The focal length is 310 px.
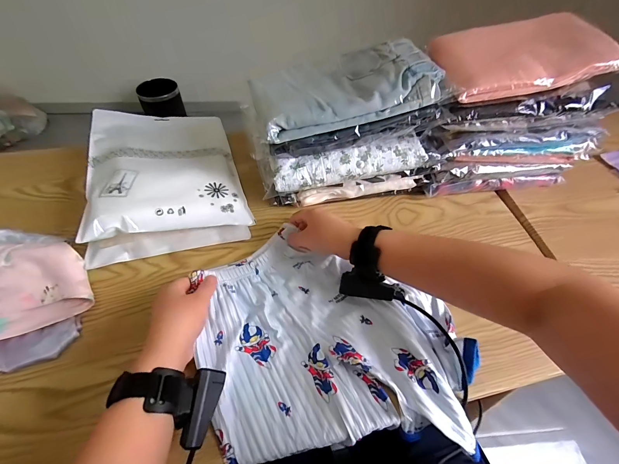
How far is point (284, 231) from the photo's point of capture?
1.545 ft

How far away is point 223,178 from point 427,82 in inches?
13.31

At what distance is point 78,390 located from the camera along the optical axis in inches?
14.22

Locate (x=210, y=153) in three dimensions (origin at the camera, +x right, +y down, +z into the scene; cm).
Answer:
(-18.2, -14.4, 56.4)

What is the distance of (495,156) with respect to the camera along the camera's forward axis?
0.518m

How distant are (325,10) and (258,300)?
142.6 centimetres

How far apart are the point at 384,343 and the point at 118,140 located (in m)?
0.550

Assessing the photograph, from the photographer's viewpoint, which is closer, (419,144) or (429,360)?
(429,360)

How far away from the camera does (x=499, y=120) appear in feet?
1.545

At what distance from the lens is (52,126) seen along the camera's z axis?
2.028 metres

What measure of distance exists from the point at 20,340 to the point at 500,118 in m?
0.722

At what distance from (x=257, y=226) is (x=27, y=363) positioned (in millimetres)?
334

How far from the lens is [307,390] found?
0.362m

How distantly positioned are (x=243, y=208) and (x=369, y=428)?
0.336 metres

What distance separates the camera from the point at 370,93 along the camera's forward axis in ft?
1.408

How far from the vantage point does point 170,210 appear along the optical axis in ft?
1.413

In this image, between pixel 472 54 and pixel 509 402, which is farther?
pixel 509 402

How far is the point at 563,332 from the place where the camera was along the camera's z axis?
0.259m

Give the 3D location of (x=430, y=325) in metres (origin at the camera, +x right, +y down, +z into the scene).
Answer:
(0.157, 0.121, 0.398)

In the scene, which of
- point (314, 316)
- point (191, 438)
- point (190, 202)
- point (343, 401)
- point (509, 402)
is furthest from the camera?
point (509, 402)

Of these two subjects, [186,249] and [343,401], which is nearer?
[343,401]

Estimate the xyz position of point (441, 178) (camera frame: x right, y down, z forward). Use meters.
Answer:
(0.228, -0.093, 0.530)

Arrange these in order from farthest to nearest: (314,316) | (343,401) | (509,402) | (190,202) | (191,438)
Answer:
(509,402)
(190,202)
(314,316)
(343,401)
(191,438)
